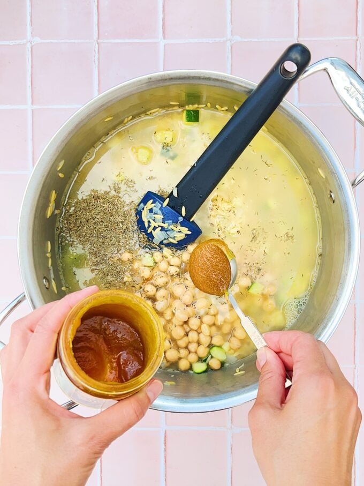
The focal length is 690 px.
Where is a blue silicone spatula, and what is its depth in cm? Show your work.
Position in the image: (218, 157)
Endpoints: (151, 239), (305, 46)
Size in pixels = sqrt((305 - 151)^2 + (239 - 46)^2) = 247 px
True size: about 18.7 cm
Distance = focal length * true size / size in pixels = 690 * 18.7 / 247 = 52.2 cm
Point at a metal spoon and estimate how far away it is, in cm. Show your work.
Position in the image: (245, 318)
Endpoints: (229, 259), (289, 382)
Size in pixels = sqrt((289 - 229)^2 + (382 - 259)^2) = 137 px
True size: about 10.1 cm
Distance = focal length * true size / size in pixels = 690 * 10.1 / 137 = 50.9 cm
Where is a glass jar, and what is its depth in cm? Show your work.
Position in the image: (125, 313)
Endpoints: (71, 399), (141, 298)
Size in pixels = sqrt((141 - 71)^2 + (399 - 298)^2) = 123 px
True size: about 7.7 cm
Distance = focal length * true size / size in pixels = 690 * 7.7 / 123 = 43.2 cm
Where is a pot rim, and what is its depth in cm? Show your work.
Position in the image: (175, 80)
Endpoints: (52, 139), (349, 294)
Size in pixels = sqrt((349 - 52)^2 + (294 - 139)^2) = 335 px
True size: about 24.5 cm
Distance = focal length * true size / size in pixels = 690 * 24.5 / 335 = 50.5 cm
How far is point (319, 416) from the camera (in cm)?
44.2
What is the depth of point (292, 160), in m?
0.588
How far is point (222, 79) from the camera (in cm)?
49.8
